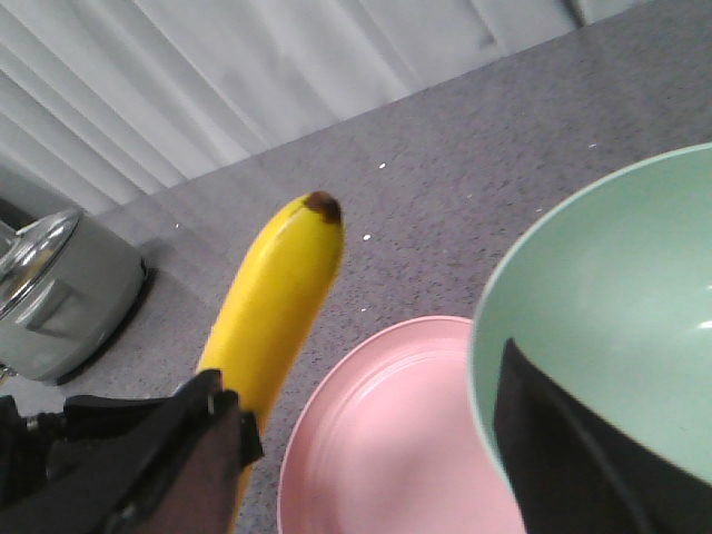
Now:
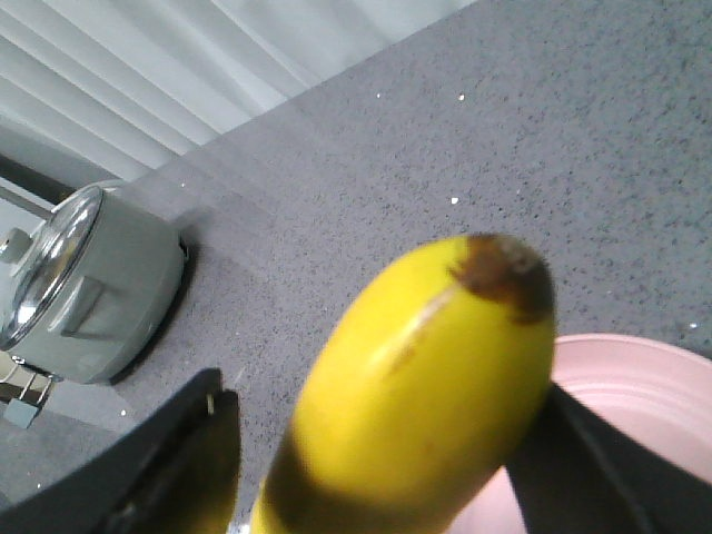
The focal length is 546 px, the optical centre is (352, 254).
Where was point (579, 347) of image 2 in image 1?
[421, 324]
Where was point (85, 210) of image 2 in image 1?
[60, 227]
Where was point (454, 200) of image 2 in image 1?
[366, 237]
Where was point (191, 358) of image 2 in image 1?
[140, 358]
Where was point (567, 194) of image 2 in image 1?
[438, 235]
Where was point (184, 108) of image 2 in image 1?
[158, 153]
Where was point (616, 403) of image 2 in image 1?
[440, 359]
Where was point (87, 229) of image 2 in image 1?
[62, 242]
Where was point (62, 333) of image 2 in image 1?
[28, 326]
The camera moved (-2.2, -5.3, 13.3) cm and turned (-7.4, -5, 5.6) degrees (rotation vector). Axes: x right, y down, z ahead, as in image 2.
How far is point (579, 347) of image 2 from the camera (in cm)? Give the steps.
Same point in image 1: (421, 324)
Lens distortion: small
Without the rotation = (421, 324) rotated by (7.4, 5, -5.6) degrees = (473, 244)
Parallax in x = 473 - 579 = -106 px
Pixels from centre = 473 - 352 = 121 px
Depth = (focal length * move right - pixels from centre * move ahead) / parallax = (546 * (-2.2) - 121 * 13.3) / (-106) = (-1201.2 - 1609.3) / (-106) = -2810.5 / (-106) = 26.5 cm
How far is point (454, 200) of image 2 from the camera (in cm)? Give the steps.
Same point in image 1: (366, 237)
Lens distortion: small
Without the rotation = (366, 237) rotated by (7.4, 5, -5.6) degrees = (409, 162)
Parallax in x = 409 - 454 = -45 px
Pixels from centre = 409 - 352 = 57 px
Depth = (focal length * move right - pixels from centre * move ahead) / parallax = (546 * (-2.2) - 57 * 13.3) / (-45) = (-1201.2 - 758.1) / (-45) = -1959.3 / (-45) = 43.5 cm
